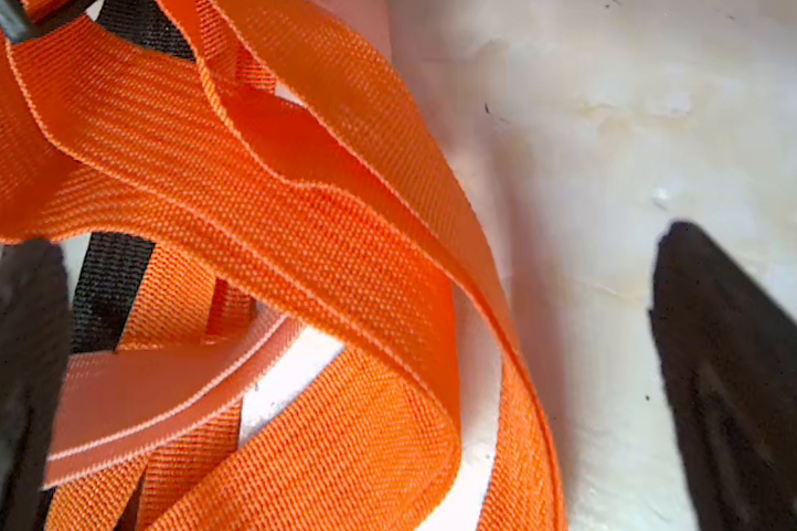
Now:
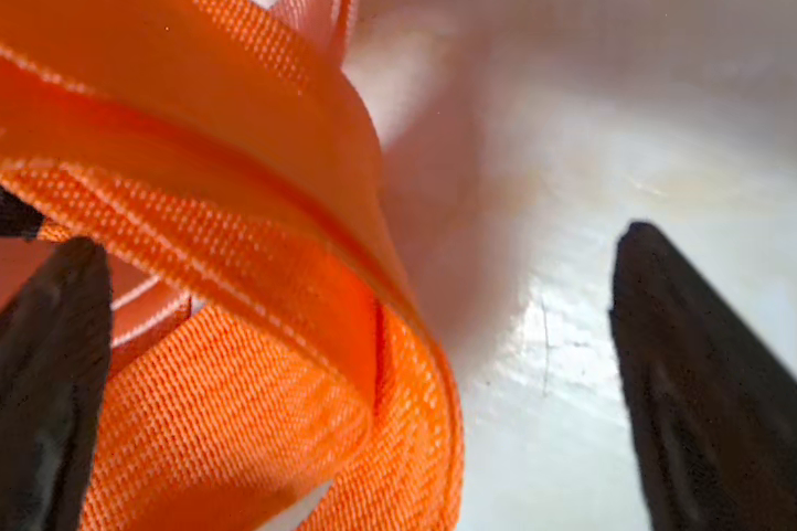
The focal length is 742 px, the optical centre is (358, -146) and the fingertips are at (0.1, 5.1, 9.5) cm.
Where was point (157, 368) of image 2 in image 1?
[248, 463]
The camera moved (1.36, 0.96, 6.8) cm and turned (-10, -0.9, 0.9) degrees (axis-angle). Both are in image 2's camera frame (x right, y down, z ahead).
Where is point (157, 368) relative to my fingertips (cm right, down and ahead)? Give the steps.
Same point in image 1: (248, 463)
Lens distortion: small, but non-square pixels can throw off triangulation
Depth by eye ≈ 15.1 cm
Right of the camera ≈ -4.1 cm
Down from the camera ≈ 9.8 cm
From the fingertips = (right, down, depth) - fingertips = (-4.1, 9.8, 15.1) - (0.1, 5.1, 9.5) = (-4.2, 4.7, 5.6) cm
Between the fingers? no
